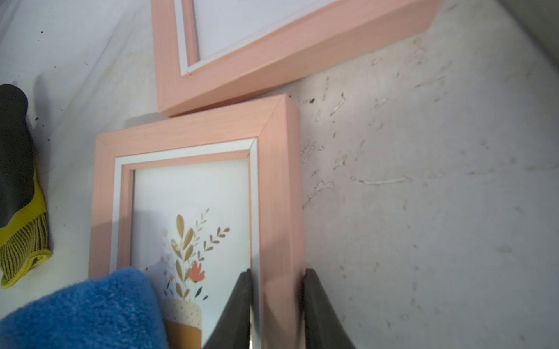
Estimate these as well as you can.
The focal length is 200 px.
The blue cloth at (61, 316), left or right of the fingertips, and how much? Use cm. left by 12.1
